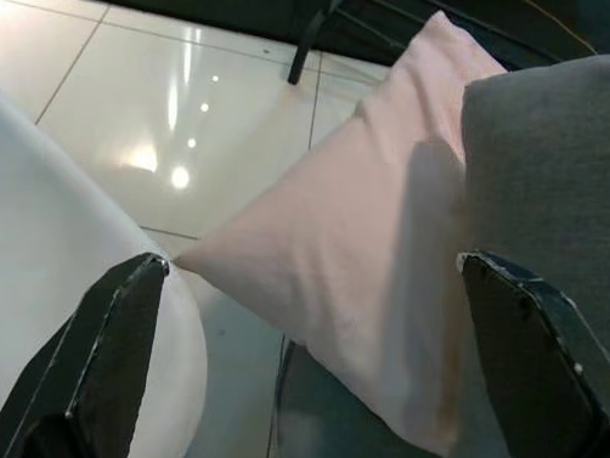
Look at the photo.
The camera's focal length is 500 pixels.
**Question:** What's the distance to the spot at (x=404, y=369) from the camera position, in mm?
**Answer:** Close to 384 mm.

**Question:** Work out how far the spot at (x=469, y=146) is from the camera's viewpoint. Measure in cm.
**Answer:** 39.0 cm, roughly.

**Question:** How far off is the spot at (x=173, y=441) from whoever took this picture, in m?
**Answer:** The spot at (x=173, y=441) sits about 0.372 m away.

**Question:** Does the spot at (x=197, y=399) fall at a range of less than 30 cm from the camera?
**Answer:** No

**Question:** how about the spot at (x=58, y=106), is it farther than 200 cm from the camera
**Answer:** No

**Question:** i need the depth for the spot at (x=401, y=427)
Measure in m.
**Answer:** The spot at (x=401, y=427) sits about 0.407 m away.

